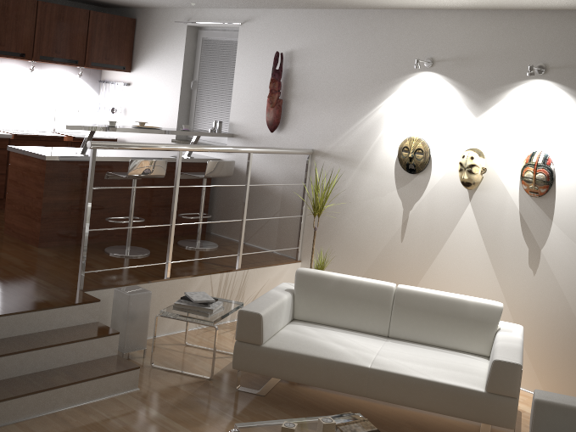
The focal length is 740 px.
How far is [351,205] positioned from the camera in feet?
21.6

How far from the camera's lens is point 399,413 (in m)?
4.94

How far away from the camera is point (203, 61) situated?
26.6 feet

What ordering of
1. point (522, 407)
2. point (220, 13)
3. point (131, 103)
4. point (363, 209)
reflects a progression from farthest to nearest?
point (131, 103)
point (220, 13)
point (363, 209)
point (522, 407)

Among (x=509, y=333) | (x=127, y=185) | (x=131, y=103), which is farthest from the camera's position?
(x=131, y=103)

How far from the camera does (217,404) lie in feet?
15.8

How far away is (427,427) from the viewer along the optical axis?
15.7ft

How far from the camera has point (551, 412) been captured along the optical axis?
3783 mm

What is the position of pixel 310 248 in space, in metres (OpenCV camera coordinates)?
(0.21, 0.29, 6.94)

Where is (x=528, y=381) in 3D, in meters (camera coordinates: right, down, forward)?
(1.77, 1.21, 5.53)

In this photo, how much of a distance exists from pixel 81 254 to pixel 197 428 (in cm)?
158

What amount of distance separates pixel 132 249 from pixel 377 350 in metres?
2.70

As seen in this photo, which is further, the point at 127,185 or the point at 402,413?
the point at 127,185

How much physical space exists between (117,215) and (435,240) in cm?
294

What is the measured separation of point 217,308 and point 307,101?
2414 mm

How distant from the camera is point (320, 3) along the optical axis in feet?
20.9

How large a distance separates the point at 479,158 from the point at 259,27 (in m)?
2.82

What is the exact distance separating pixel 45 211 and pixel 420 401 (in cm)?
362

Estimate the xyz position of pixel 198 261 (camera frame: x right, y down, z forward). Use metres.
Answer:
(-0.77, 0.39, 6.56)

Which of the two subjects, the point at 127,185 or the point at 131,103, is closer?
the point at 127,185

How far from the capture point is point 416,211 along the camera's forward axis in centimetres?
612

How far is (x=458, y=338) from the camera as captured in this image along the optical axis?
503cm

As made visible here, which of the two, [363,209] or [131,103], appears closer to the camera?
[363,209]
